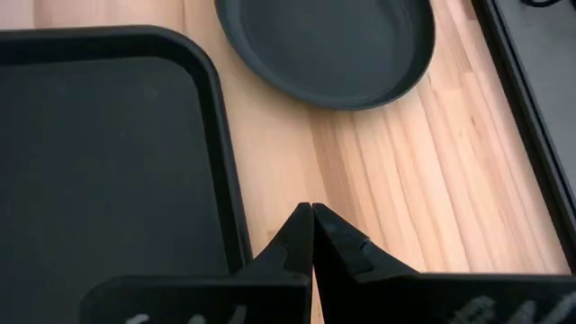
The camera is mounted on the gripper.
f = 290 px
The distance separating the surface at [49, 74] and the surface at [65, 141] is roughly 6.7 cm.
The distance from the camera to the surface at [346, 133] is 31.5 cm.
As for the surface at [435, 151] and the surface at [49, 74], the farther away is the surface at [435, 151].
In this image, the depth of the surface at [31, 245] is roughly 22.9 cm.
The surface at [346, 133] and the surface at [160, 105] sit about 19.0 cm from each other.
